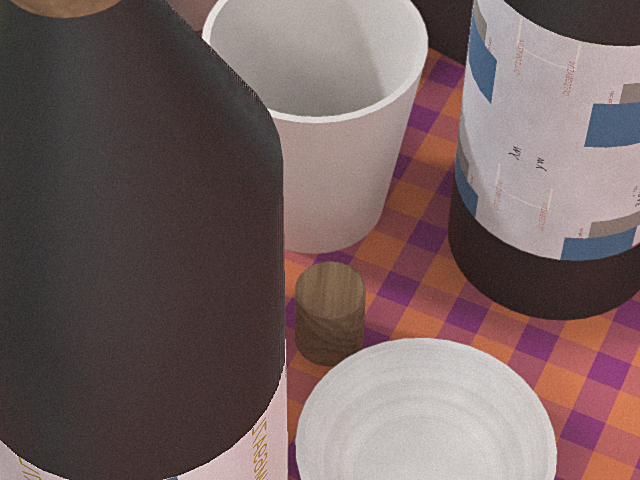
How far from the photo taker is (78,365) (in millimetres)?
367

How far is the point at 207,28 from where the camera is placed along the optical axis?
1.978 ft

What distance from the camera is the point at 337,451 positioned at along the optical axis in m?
0.587

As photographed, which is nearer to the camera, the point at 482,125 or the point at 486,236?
the point at 482,125

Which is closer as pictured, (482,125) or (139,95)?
(139,95)

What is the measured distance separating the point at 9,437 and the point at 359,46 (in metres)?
0.285

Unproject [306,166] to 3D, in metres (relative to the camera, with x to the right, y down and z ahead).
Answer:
(-0.005, -0.028, 0.598)

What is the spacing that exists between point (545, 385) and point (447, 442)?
0.162 ft

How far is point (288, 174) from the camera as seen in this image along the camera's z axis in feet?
1.986

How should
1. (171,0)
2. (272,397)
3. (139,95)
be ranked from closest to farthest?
(139,95), (272,397), (171,0)

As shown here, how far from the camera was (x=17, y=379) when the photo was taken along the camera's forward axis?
38.0cm

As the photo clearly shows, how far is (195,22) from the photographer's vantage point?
0.731 meters

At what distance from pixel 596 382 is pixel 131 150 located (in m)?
0.326

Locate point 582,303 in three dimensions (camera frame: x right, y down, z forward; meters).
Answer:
(0.105, 0.025, 0.627)

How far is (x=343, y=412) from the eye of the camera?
0.593 meters

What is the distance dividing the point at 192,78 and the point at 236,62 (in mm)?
290

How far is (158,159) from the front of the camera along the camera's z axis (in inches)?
13.43
